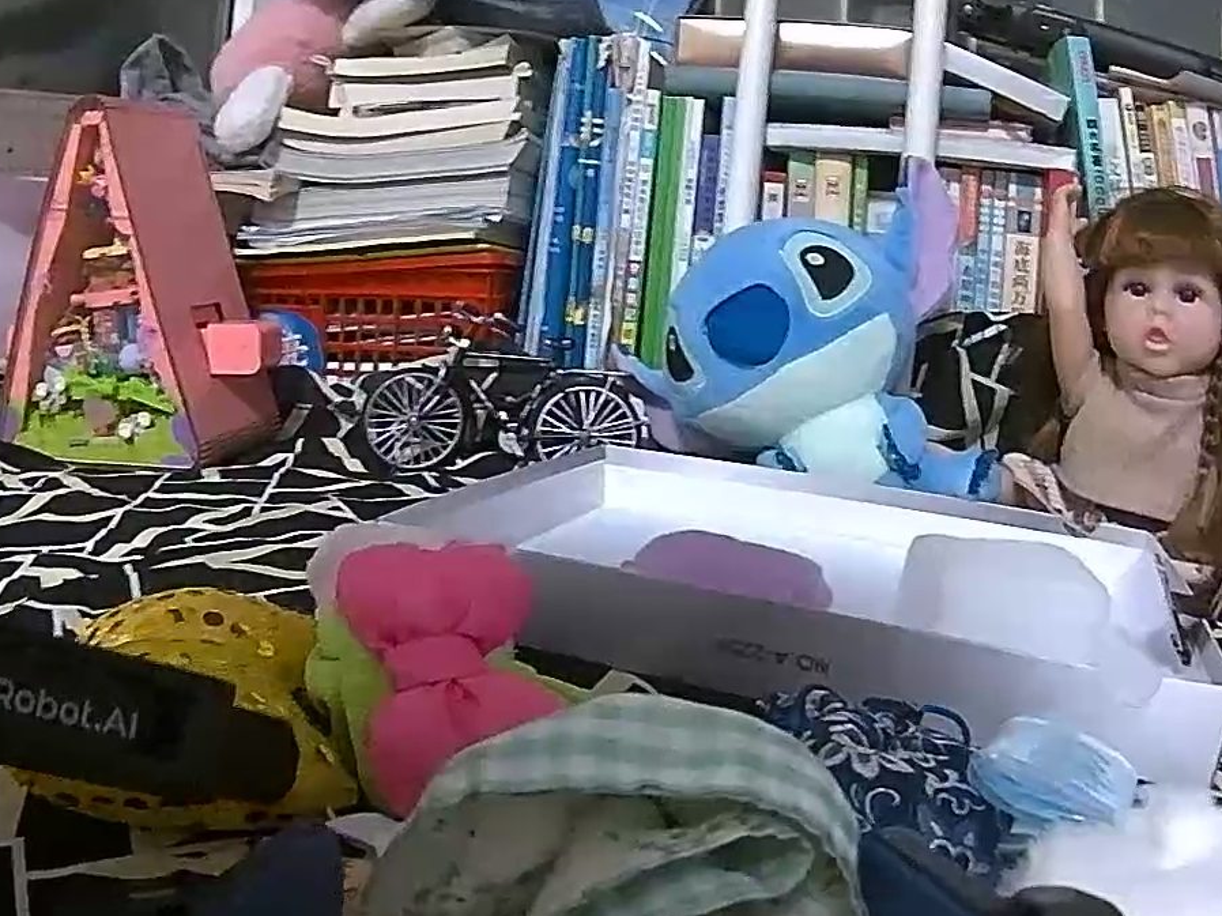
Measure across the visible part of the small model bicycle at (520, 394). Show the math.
Physical size ≈ 16.6 cm
Endpoints: (361, 410), (625, 385)
Size in the image = √((625 - 361)² + (410 - 385)²) = 265 px
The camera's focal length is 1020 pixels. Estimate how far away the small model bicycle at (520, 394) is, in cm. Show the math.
Distance = focal length · physical size / size in the image = 1020 · 16.6 / 265 = 63.9 cm
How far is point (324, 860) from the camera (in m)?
0.116
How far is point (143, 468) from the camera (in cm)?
58.9
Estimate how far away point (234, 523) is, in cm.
46.4
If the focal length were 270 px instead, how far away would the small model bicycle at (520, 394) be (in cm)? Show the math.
Distance = focal length · physical size / size in the image = 270 · 16.6 / 265 = 16.9 cm
